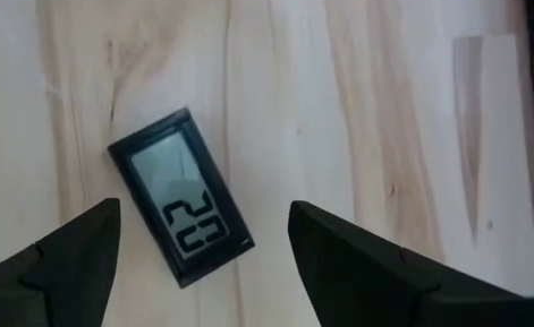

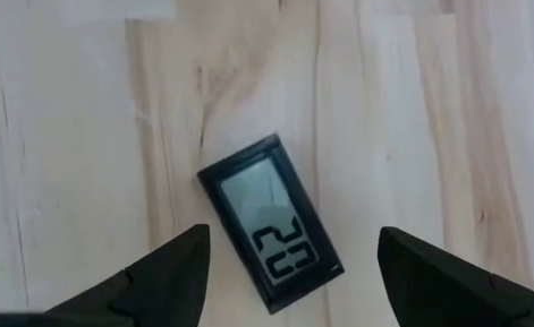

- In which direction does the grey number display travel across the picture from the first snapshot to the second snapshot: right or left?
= right
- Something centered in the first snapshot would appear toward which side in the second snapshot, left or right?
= right
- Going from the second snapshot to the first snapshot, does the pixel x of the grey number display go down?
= yes
